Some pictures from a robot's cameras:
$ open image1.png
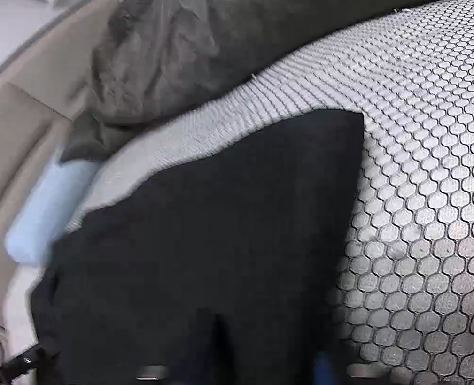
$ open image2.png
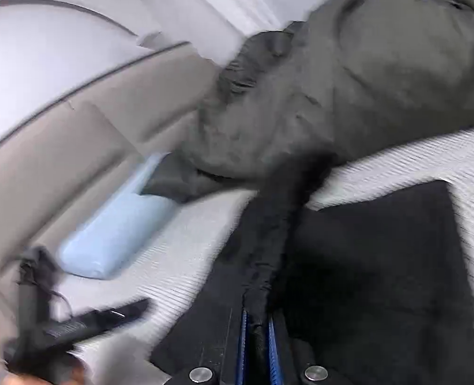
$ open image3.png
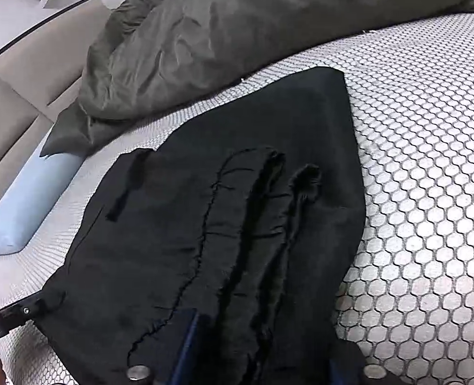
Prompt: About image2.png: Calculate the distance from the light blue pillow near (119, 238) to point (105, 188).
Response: 64.6 cm.

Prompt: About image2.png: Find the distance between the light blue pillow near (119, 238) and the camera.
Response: 86.0 cm.

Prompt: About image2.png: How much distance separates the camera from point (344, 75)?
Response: 50.5 cm.

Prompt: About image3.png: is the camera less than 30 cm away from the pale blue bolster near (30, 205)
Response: Nope.

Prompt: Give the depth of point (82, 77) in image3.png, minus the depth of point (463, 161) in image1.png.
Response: 62.0 cm.

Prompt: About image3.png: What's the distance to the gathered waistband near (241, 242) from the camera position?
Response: 14.1 cm.

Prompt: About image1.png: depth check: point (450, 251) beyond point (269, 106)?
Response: Nope.

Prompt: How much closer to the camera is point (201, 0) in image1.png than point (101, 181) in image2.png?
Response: 102.6 cm.

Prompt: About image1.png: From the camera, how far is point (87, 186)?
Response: 81.5 cm.

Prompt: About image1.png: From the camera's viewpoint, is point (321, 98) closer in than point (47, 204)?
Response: Yep.

